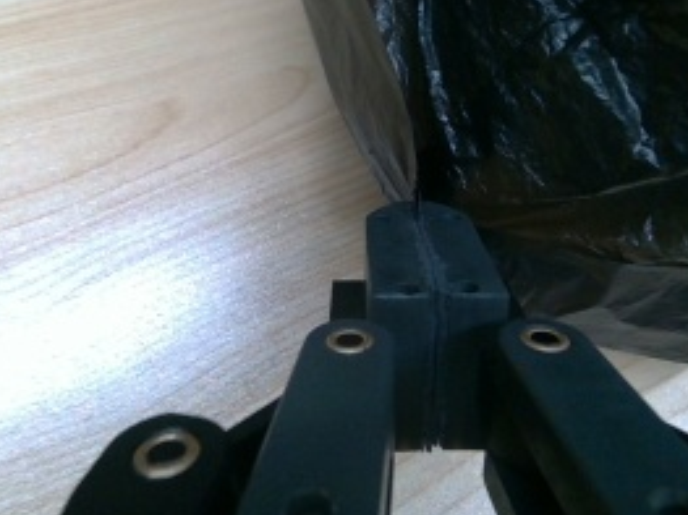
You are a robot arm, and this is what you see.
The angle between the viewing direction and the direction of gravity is 24 degrees.
